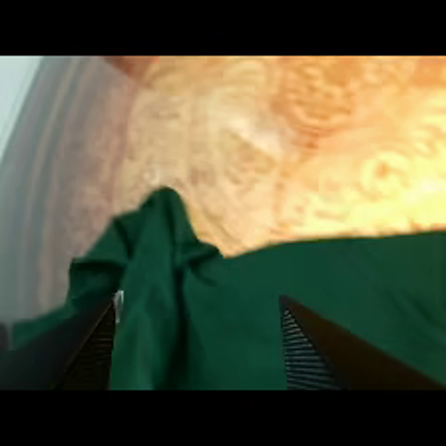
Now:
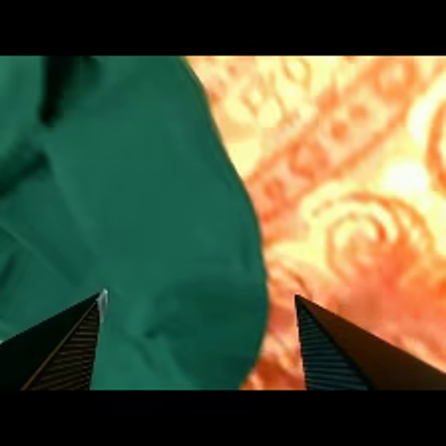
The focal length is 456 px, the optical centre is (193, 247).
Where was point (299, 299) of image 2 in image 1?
on the gripper
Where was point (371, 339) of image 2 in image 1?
on the gripper
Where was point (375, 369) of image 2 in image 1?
on the gripper
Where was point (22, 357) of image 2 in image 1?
on the gripper
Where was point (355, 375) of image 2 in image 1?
on the gripper
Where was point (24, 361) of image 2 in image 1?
on the gripper
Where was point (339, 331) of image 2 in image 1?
on the gripper
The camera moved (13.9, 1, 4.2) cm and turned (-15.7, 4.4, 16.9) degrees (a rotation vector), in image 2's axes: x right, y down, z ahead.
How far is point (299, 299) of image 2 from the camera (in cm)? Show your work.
Match in image 1: it moves with the camera, so can't triangulate
Depth: about 19.0 cm
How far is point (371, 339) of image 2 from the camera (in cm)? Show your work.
Match in image 1: it moves with the camera, so can't triangulate
Depth: about 14.7 cm
